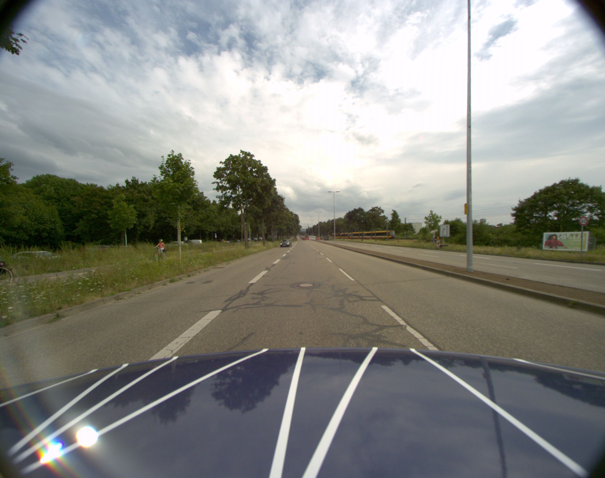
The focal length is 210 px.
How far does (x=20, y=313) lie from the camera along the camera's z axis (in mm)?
4377

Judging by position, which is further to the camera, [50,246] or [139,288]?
[50,246]

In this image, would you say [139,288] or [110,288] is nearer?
[110,288]

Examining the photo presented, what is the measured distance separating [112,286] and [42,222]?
97.5 ft

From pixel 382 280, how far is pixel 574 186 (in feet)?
161

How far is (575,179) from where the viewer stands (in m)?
35.0

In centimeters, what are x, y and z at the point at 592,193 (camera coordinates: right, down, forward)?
(4306, -718, 3168)

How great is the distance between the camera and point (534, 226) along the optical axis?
3646 centimetres

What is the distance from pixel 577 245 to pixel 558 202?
21.8 meters

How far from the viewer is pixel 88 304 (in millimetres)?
5483

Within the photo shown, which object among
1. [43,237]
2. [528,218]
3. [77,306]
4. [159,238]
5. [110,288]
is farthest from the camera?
[159,238]

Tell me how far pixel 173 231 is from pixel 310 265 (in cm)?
4201

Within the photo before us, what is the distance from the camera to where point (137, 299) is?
651 centimetres

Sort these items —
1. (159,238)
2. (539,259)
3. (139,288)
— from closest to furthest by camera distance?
(139,288) < (539,259) < (159,238)

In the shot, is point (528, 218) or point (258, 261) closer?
point (258, 261)

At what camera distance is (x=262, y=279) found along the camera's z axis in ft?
29.9

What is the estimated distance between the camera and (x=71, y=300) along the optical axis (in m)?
5.49

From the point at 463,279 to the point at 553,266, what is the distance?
11565 millimetres

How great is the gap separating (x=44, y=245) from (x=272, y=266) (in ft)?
109

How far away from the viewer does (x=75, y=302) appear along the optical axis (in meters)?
5.07

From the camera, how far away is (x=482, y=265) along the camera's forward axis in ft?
42.4

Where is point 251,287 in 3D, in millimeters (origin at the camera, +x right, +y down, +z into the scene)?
(-1877, 1642, 7639)

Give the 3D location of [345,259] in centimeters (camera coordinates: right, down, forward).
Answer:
(331, 145, 1666)
